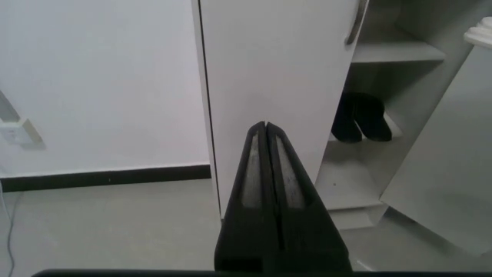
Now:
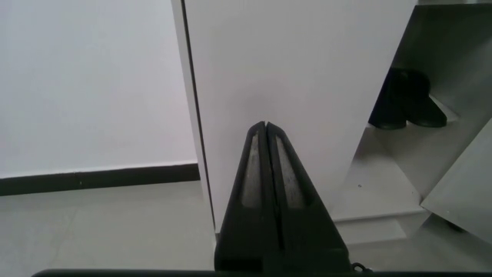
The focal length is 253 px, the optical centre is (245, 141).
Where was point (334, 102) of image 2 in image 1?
[304, 126]
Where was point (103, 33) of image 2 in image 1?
[139, 67]
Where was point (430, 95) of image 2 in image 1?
[385, 115]
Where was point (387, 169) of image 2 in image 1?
[357, 171]
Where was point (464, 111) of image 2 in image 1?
[406, 129]
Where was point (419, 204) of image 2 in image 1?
[378, 198]
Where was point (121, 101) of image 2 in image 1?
[149, 115]
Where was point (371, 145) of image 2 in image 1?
[347, 152]
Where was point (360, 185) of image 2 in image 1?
[334, 184]
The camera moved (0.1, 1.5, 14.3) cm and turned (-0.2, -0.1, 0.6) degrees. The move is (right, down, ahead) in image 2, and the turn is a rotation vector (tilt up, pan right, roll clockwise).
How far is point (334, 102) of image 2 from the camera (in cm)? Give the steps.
Same point in image 1: (304, 126)
Lens distortion: small
Without the rotation = (304, 126) rotated by (0.2, 0.1, -0.6) degrees = (304, 124)
Parallax in x = 304 - 334 = -30 px
Pixels from centre = 304 - 245 = 59 px
Depth = (focal length × move right - pixels from centre × move ahead) / parallax = (253 × 0.1 - 59 × 14.3) / (-30) = (25.3 - 843.7) / (-30) = -818.4 / (-30) = 27.3 cm
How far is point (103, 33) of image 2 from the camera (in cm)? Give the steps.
Same point in image 1: (139, 67)
Lens distortion: small
Without the rotation = (139, 67) rotated by (0.2, 0.1, -0.6) degrees = (139, 67)
Parallax in x = 139 - 103 = 36 px
Pixels from centre = 139 - 245 = -106 px
Depth = (focal length × move right - pixels from centre × move ahead) / parallax = (253 × 0.1 - (-106) × 14.3) / 36 = (25.3 - (-1515.8)) / 36 = 1541.1 / 36 = 42.8 cm
